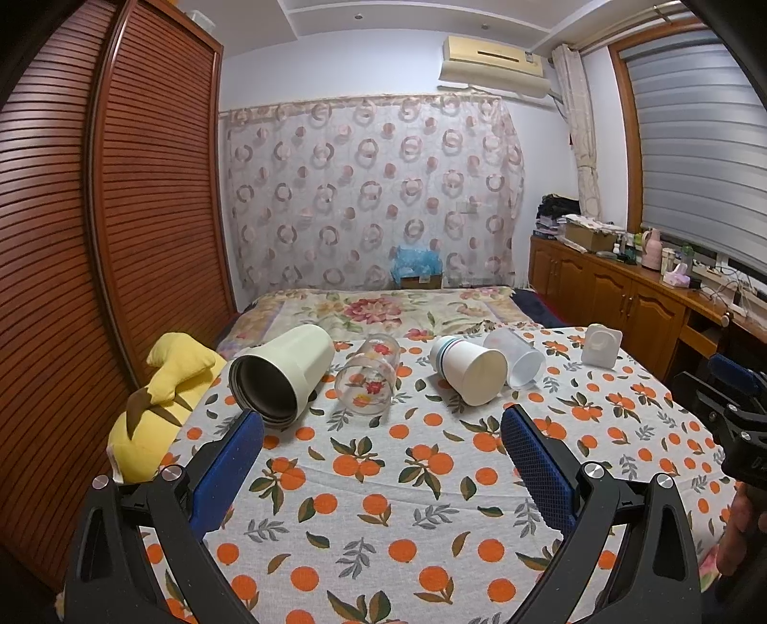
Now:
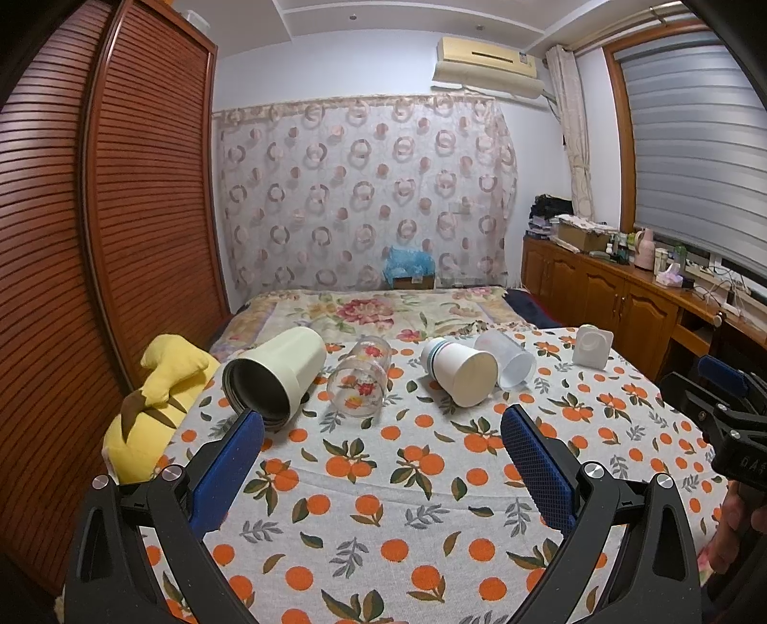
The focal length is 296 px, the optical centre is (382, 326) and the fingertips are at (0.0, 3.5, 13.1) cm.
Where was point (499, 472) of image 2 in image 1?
[509, 471]
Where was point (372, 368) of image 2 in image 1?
[381, 366]
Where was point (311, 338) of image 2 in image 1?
[319, 335]
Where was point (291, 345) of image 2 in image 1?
[299, 342]
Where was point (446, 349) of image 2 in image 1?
[455, 347]
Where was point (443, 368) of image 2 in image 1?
[453, 367]
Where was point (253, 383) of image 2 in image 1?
[260, 381]
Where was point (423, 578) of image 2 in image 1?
[430, 579]
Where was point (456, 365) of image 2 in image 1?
[465, 363]
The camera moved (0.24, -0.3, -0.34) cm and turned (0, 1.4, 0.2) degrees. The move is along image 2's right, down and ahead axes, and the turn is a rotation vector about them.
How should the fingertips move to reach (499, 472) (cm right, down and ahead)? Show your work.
In image 1: (509, 471)
Lens distortion: too large to triangulate
Depth by eye ≈ 24.3 cm
Right of the camera ≈ 11.2 cm
Down from the camera ≈ 13.9 cm
Offset = (right, down, depth) - fingertips = (11.2, 13.9, 24.3) - (0.0, 3.5, 13.1) = (11.2, 10.4, 11.2) cm
Between the fingers? no
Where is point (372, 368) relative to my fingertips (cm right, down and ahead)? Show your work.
In image 1: (381, 366)
Lens distortion: small
Without the rotation = (381, 366) rotated by (0, -1.4, -0.2) degrees = (374, 366)
Shift in x = 374 - 372 = 2 px, too small to triangulate
Depth by eye ≈ 31.9 cm
Right of the camera = (x - centre x) * depth / focal length = (372 - 382) * 31.9 / 296 = -1.1 cm
Down from the camera = (y - centre y) * depth / focal length = (368 - 326) * 31.9 / 296 = 4.5 cm
Offset = (right, down, depth) - fingertips = (-1.1, 4.5, 31.9) - (0.0, 3.5, 13.1) = (-1.1, 1.0, 18.8) cm
Between the fingers? no
